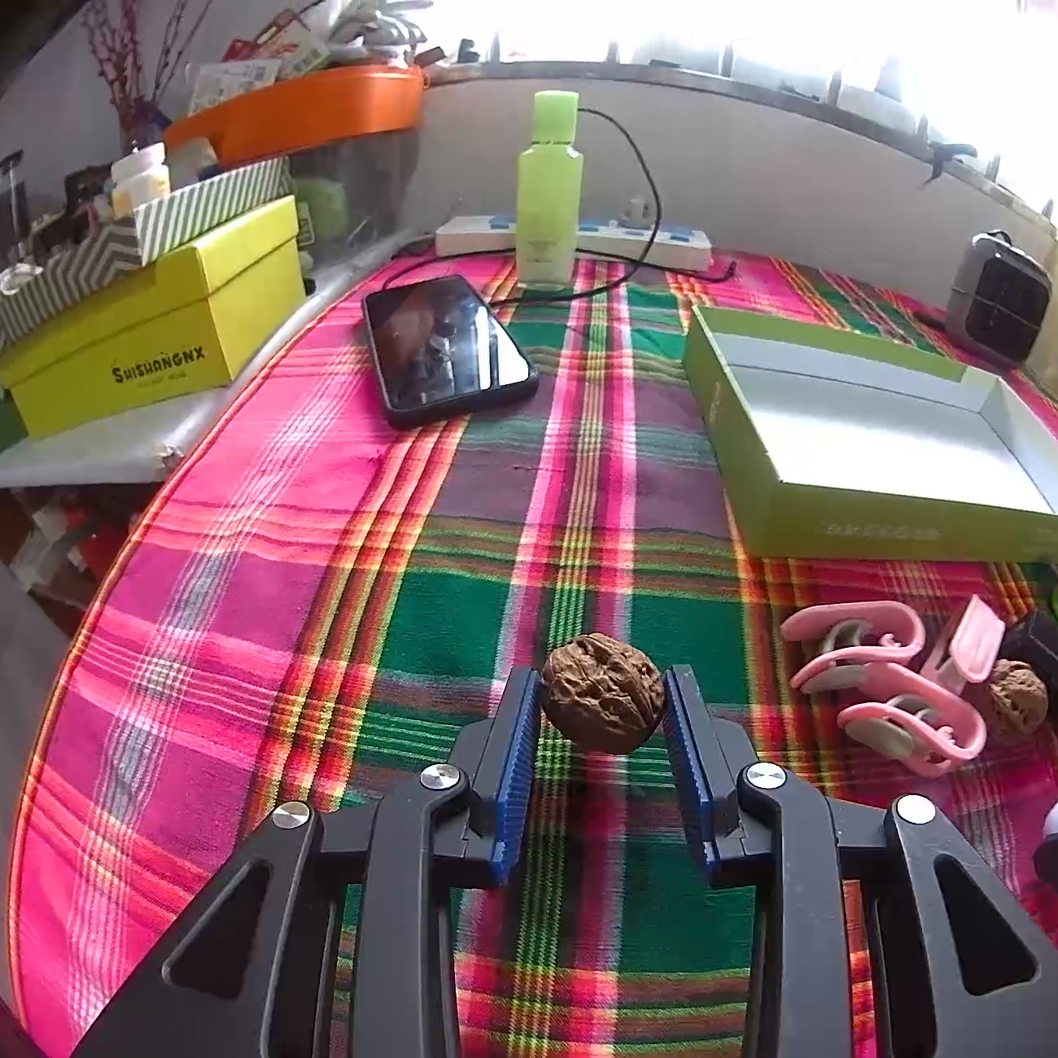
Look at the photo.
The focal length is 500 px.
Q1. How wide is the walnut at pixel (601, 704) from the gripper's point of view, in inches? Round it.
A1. roughly 1 in

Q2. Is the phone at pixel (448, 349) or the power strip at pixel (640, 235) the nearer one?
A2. the phone

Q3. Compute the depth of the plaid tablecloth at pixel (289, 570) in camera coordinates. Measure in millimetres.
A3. roughly 155 mm

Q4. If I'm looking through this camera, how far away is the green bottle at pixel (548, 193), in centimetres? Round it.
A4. roughly 28 cm

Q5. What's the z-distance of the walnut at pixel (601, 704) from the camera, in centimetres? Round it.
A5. roughly 11 cm

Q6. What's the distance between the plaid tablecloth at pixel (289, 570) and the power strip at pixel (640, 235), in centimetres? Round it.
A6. roughly 41 cm

